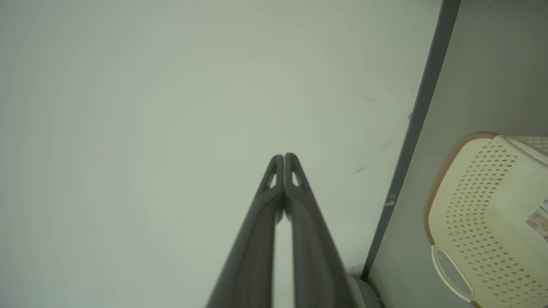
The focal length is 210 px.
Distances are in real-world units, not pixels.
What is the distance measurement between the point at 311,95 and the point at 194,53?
28.9 centimetres

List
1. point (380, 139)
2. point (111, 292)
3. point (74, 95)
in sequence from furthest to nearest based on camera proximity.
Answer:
point (111, 292), point (380, 139), point (74, 95)

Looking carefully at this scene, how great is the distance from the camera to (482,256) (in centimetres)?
40.1

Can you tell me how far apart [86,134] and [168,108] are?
0.226 metres

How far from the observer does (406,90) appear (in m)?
0.555

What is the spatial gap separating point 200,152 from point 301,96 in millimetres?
315

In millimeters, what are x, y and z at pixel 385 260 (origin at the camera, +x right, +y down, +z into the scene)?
(512, 493, 955)

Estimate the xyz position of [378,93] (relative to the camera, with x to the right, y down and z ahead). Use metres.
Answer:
(0.274, -0.158, 0.550)

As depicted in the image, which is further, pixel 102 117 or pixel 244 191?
pixel 244 191

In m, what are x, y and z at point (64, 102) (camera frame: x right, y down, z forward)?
(-0.482, -0.117, 0.466)

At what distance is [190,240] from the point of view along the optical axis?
2.656ft

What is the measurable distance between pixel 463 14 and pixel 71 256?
1.420 meters

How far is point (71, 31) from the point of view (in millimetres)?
393

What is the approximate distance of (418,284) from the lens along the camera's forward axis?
0.726 metres

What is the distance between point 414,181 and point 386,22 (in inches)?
19.58

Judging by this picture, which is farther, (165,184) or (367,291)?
(367,291)

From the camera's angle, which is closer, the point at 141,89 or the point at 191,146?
the point at 141,89

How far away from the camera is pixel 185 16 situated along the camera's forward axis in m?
0.409

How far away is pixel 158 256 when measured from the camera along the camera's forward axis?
838 millimetres

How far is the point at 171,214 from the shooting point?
716 mm

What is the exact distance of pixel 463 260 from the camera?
40.3 centimetres

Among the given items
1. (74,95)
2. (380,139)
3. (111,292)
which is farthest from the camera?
(111,292)

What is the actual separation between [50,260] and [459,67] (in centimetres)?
147.1
